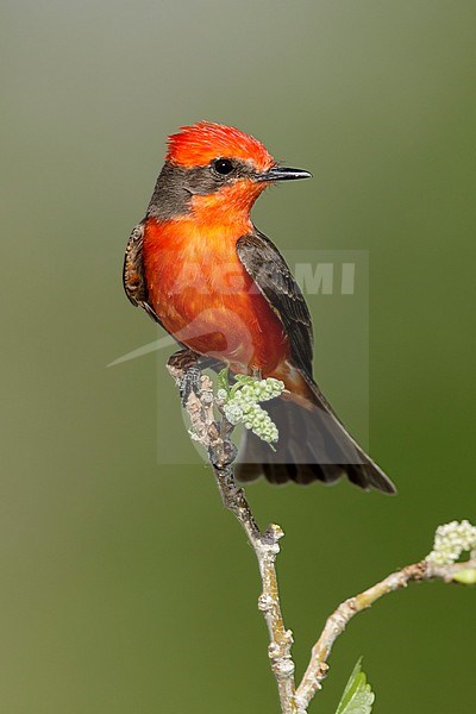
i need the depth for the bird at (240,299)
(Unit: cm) 44.3 cm
